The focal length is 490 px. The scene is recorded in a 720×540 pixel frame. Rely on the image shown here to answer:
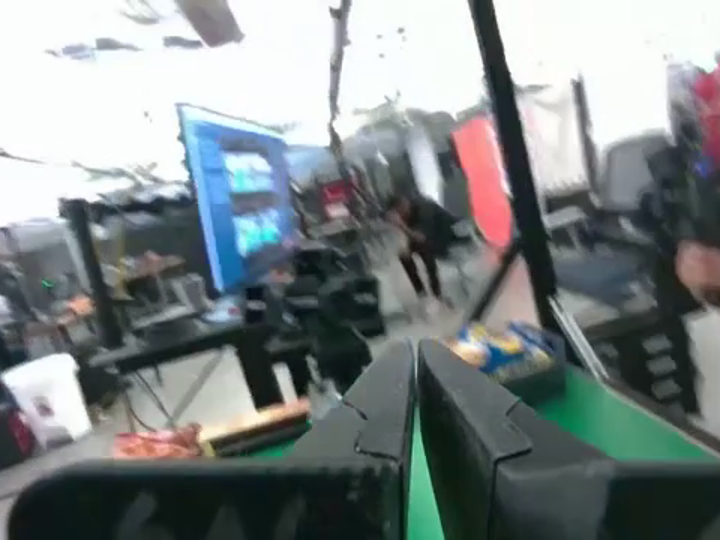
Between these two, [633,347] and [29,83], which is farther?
[29,83]

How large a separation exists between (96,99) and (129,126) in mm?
308

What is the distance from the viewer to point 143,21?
3.77 metres

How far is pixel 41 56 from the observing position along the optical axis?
3.72 meters

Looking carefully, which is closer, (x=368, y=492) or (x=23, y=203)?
(x=368, y=492)

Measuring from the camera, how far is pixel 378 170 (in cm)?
457.6

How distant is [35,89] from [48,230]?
1199 millimetres

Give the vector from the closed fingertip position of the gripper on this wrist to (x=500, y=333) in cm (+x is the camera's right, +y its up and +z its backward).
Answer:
(20.6, -7.9, -64.5)

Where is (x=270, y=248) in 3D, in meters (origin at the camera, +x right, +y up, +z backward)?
(-0.263, 0.064, -1.445)

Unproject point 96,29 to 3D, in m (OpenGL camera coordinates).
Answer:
(-2.033, 1.859, -3.782)

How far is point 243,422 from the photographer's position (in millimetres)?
927

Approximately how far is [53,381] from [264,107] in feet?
9.10

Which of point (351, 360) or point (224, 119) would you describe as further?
point (224, 119)

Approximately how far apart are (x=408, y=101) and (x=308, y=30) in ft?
3.49

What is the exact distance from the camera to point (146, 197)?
1.32 metres

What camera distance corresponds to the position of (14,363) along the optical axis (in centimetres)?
398.1

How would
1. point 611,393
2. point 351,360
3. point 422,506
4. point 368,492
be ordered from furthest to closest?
point 351,360
point 611,393
point 422,506
point 368,492

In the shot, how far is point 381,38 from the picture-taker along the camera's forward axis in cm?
424.7

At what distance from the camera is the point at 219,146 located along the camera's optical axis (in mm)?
1153

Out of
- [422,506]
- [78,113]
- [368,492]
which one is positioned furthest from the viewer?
[78,113]

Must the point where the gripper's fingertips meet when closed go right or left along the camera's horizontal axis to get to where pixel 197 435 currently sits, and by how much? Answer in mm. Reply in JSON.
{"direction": "left", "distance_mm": 246}

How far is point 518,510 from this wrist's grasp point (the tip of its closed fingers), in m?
0.06

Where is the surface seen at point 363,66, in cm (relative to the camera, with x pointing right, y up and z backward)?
(3.4, 180.4, -432.5)

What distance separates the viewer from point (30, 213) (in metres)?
4.28

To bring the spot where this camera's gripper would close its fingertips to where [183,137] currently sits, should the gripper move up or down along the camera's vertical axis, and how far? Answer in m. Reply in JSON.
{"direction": "up", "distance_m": 0.290}

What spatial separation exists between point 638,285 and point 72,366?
390.4cm

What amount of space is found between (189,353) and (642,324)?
1.00m
